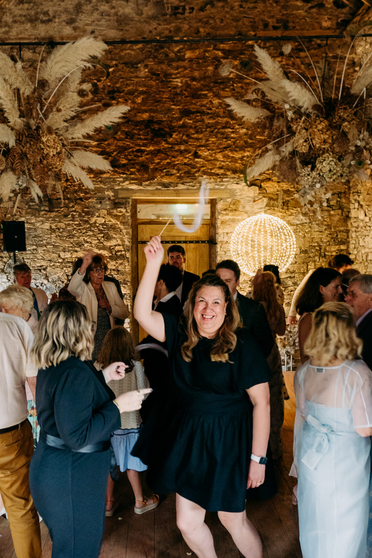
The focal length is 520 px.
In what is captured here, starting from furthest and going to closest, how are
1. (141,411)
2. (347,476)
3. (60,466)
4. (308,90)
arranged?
1. (308,90)
2. (141,411)
3. (347,476)
4. (60,466)

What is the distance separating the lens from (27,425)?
264 centimetres

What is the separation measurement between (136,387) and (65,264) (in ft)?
15.8

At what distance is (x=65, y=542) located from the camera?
6.53ft

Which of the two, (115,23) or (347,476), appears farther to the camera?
(115,23)

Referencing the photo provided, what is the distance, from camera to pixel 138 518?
3.42 metres

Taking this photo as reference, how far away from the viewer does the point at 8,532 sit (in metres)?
3.21

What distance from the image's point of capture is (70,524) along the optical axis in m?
1.99

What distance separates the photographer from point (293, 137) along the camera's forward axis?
4.34 m

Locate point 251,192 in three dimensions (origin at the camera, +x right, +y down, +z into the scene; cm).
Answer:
(98, -130, 799)

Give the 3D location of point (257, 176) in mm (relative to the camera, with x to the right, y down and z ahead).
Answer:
(1066, -1516, 7850)

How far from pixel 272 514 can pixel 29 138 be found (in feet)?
10.6

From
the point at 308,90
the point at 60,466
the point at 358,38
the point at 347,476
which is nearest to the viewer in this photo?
the point at 60,466

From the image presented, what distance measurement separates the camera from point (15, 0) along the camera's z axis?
7.54 meters

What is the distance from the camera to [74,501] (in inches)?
78.2

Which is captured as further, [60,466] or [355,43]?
[355,43]

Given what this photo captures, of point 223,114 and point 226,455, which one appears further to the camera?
point 223,114

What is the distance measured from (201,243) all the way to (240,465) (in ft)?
19.6

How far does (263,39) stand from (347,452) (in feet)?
14.0

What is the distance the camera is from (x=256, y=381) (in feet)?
7.82

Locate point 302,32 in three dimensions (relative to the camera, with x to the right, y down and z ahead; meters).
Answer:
(1.69, -3.58, 7.77)

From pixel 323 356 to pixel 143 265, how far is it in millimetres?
6015

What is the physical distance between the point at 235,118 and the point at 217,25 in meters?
1.36
